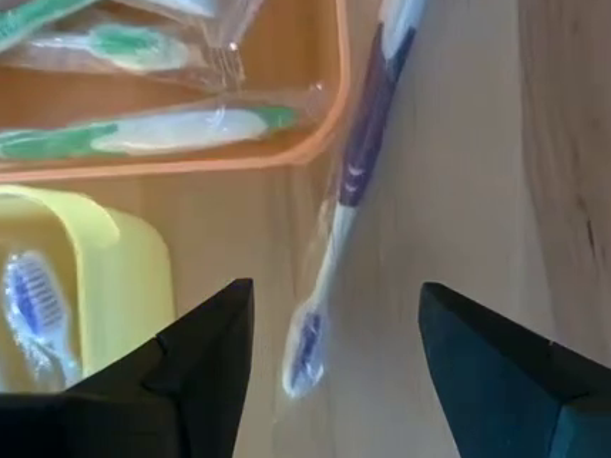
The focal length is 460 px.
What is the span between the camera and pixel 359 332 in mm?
163

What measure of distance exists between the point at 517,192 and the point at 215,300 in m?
0.11

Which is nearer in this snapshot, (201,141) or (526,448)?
(526,448)

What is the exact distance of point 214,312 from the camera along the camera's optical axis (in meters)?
0.09

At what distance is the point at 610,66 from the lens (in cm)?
15.0

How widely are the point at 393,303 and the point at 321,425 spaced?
5.2 centimetres

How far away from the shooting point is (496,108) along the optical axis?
0.15m

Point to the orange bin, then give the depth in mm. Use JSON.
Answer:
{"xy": [265, 152], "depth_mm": 162}

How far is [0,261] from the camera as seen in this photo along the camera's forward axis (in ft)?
0.56

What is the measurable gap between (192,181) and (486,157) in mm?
103

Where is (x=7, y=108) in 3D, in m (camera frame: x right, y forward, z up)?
(-0.109, 0.165, 0.044)

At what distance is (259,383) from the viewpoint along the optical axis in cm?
16.8

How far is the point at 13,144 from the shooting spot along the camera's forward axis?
16.2cm

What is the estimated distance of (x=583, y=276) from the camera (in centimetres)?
15.4

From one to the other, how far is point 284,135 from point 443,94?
5.6 centimetres

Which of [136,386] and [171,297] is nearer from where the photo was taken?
[136,386]

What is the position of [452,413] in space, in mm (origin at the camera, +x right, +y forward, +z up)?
(28, 89, -36)
